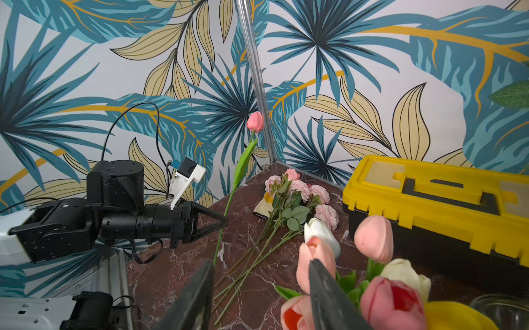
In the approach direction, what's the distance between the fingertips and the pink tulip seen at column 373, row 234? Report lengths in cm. 7.2
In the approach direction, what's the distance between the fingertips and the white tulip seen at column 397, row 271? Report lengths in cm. 4.0
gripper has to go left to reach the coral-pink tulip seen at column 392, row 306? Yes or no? no
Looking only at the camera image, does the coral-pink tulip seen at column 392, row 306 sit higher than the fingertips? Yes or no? no
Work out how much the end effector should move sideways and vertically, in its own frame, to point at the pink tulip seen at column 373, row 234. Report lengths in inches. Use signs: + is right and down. (+4.3, +2.1)
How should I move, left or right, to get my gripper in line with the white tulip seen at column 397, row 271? right
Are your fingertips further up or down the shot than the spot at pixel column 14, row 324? up
